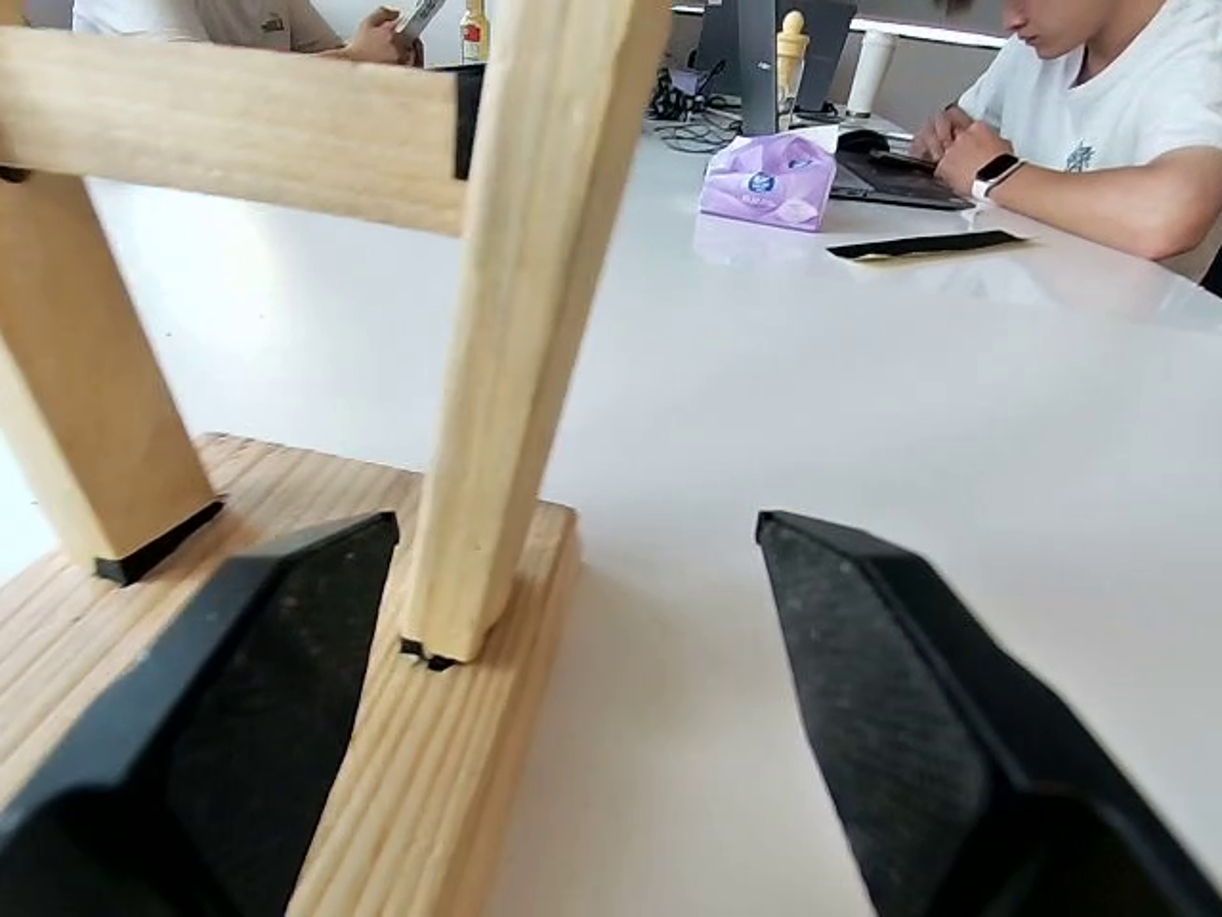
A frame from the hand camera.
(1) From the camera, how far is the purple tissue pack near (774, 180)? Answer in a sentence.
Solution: From where the picture was taken, the purple tissue pack near (774, 180) is about 555 mm away.
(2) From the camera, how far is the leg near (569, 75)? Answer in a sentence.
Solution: From where the picture was taken, the leg near (569, 75) is about 81 mm away.
